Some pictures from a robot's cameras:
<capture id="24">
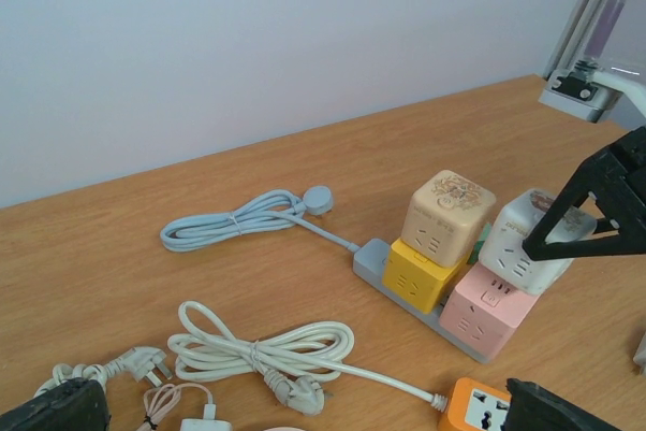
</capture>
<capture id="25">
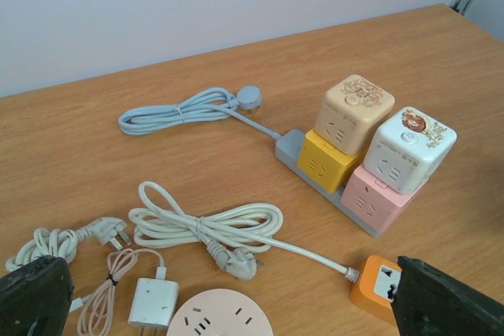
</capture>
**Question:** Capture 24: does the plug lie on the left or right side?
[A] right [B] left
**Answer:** A

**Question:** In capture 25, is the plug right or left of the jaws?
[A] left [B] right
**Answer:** A

